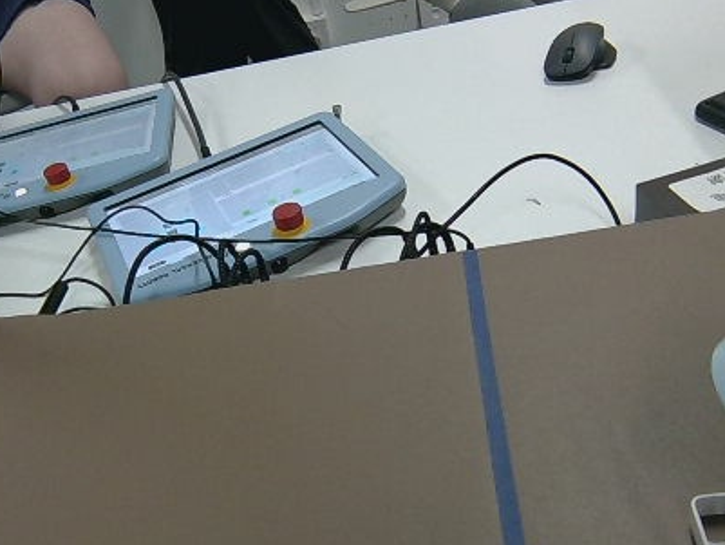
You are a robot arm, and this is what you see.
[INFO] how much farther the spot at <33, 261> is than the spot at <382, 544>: 0.50 m
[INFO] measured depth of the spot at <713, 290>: 0.51 m
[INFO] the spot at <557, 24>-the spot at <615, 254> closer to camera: the spot at <615, 254>
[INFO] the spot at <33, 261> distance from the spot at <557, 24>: 0.72 m
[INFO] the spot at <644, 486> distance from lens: 0.41 m
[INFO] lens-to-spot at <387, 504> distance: 0.42 m
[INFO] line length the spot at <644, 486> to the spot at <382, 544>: 0.13 m
